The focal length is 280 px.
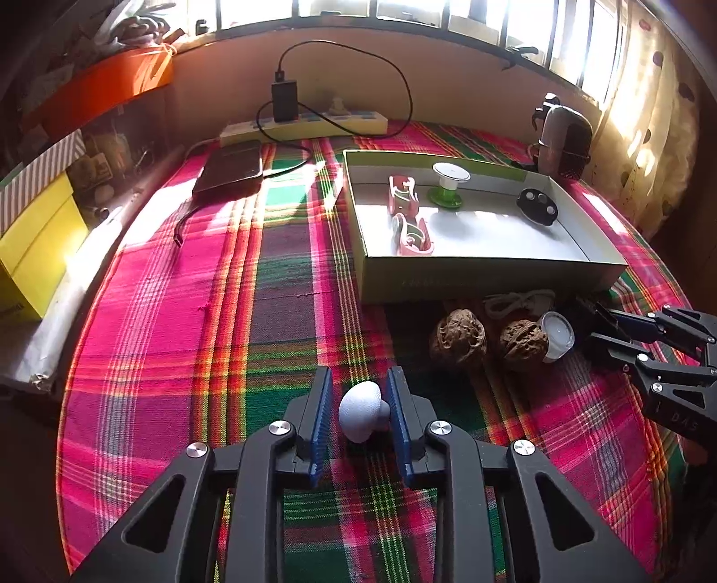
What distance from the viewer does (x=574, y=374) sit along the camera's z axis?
0.131 meters

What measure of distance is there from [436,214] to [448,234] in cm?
2.8

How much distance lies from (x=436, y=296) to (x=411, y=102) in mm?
444

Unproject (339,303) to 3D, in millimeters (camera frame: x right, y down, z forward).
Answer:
(-11, -1, 158)

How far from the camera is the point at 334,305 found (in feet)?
0.515

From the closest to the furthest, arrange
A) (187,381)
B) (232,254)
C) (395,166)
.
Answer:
(187,381), (232,254), (395,166)

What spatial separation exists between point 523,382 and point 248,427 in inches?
5.67

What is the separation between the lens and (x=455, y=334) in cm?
11.8

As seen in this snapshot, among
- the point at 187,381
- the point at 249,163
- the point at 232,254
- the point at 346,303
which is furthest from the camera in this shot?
the point at 249,163

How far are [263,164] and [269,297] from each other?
0.212m

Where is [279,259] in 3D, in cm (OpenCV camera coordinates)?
(-5.3, -3.0, 17.8)

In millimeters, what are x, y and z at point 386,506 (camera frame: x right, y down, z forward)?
(12, 84, 93)

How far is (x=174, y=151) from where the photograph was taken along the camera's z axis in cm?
36.7

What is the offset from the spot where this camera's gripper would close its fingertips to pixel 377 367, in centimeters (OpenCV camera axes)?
(1.0, -0.4, 0.3)

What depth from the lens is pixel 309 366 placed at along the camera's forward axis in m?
0.133

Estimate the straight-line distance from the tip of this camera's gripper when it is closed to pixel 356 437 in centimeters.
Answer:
3.4

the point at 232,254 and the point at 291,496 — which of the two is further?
the point at 232,254

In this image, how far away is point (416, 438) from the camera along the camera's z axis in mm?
73

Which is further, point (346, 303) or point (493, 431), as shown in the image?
point (346, 303)

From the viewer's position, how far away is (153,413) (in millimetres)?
107

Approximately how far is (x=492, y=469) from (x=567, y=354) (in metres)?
0.126

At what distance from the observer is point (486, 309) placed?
0.154 metres

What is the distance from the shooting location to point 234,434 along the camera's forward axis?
0.108 meters

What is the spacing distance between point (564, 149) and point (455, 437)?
0.432 metres

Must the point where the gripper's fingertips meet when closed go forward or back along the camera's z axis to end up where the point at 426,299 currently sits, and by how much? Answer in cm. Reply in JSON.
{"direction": "forward", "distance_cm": 2.8}

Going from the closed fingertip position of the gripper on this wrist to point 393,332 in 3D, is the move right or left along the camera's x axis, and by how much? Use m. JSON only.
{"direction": "right", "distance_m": 0.019}

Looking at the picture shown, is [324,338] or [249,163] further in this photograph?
[249,163]
